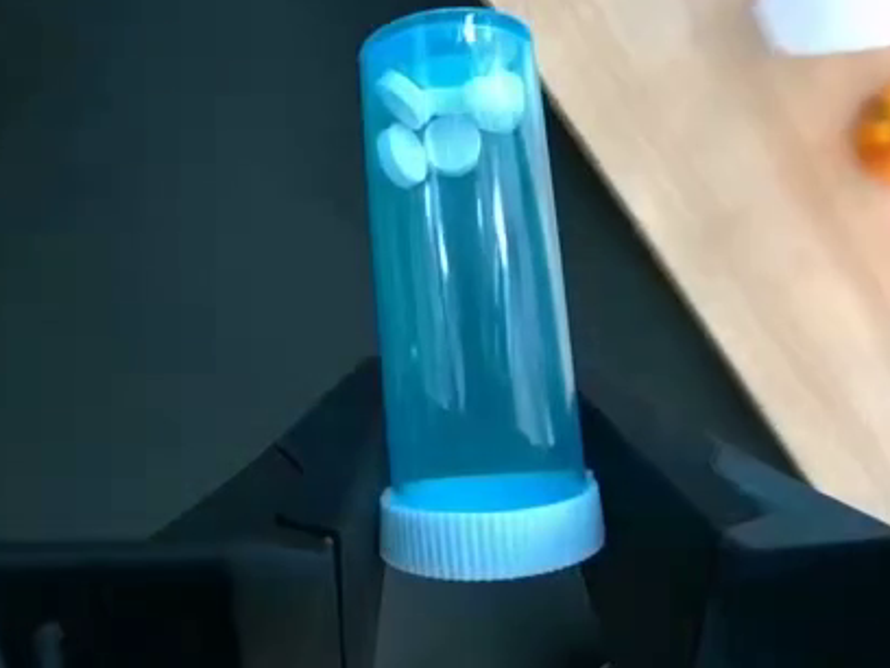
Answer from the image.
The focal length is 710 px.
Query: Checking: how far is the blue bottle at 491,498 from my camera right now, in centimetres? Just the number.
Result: 7.4
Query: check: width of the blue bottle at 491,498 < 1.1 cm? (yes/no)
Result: No.
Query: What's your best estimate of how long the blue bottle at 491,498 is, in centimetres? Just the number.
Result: 6.5
